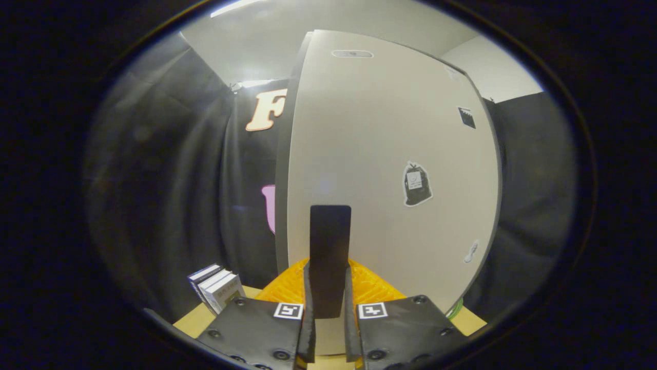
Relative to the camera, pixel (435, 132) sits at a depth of 162 millimeters.
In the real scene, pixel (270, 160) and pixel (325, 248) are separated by 609 millimeters, point to point.
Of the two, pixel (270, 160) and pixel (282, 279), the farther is pixel (270, 160).
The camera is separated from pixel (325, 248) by 113 millimeters.
